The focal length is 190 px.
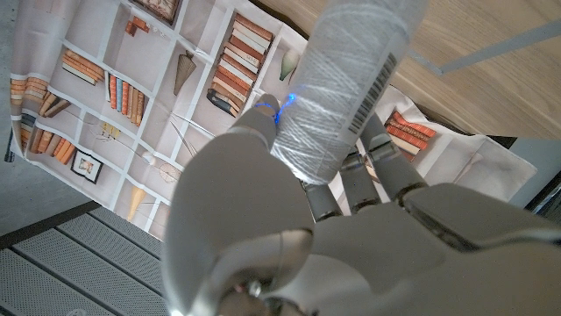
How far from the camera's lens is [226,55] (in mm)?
605

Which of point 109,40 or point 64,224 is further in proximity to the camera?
point 64,224

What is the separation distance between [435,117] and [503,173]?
0.257 meters

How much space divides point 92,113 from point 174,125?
12.18 inches

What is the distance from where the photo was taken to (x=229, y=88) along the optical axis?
0.622 metres

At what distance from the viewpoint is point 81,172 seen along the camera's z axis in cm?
74.1

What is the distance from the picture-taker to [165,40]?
63.1 cm

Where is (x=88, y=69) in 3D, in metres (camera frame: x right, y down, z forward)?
(-0.644, -0.301, 0.650)

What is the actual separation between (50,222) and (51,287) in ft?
1.415

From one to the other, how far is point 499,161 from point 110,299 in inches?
71.51

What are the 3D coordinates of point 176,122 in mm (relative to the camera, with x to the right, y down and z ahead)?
(-357, -142, 662)

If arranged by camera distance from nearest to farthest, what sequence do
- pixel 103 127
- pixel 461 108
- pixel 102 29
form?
1. pixel 461 108
2. pixel 102 29
3. pixel 103 127

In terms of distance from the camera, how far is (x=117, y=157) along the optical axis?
72.1 cm

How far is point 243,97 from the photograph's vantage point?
2.029 ft

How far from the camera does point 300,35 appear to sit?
56.4 cm

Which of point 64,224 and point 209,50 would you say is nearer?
point 209,50

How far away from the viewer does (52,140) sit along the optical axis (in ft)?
2.382

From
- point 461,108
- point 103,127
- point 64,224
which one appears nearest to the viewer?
point 461,108

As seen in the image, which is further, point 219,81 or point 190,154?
point 190,154

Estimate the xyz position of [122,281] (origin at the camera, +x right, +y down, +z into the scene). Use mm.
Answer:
(-979, 641, 1195)

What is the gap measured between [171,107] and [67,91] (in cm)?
37.0

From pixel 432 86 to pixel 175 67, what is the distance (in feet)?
2.380

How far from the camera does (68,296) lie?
3.331ft
